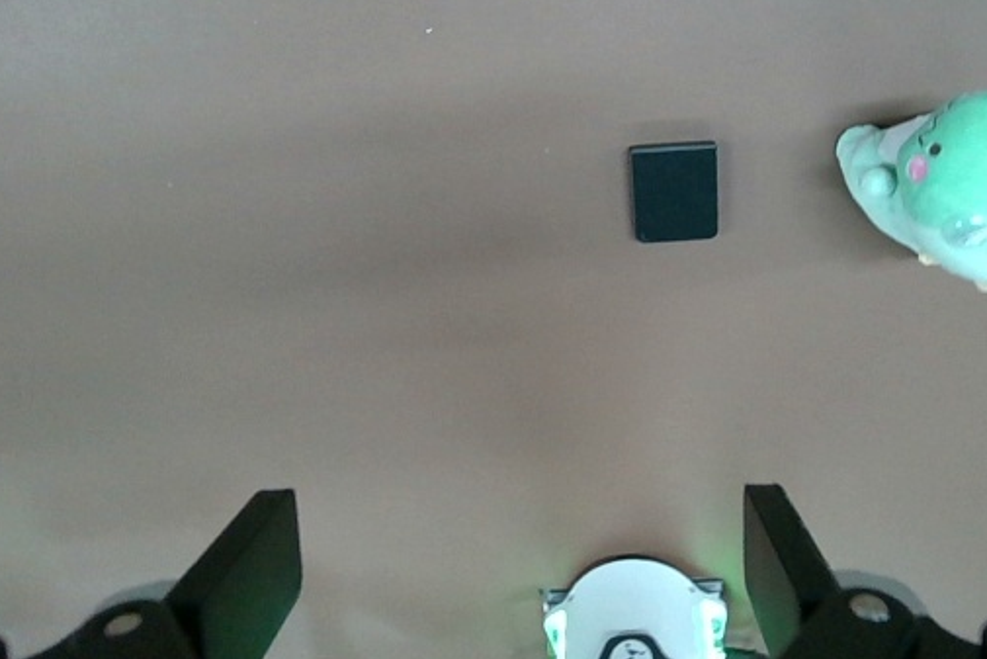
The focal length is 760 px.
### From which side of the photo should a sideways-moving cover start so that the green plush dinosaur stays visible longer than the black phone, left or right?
left

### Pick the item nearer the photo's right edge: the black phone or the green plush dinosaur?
the green plush dinosaur

